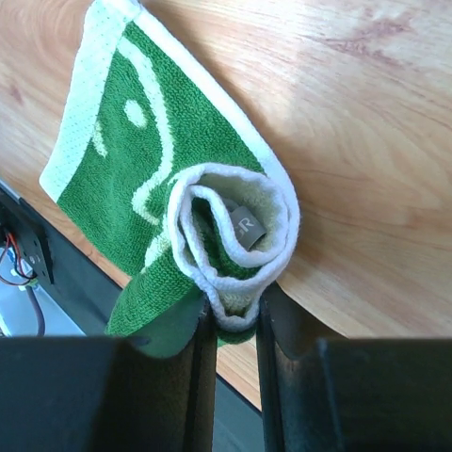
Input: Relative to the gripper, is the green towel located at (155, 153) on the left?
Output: yes
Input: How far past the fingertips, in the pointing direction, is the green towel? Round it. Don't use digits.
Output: four centimetres
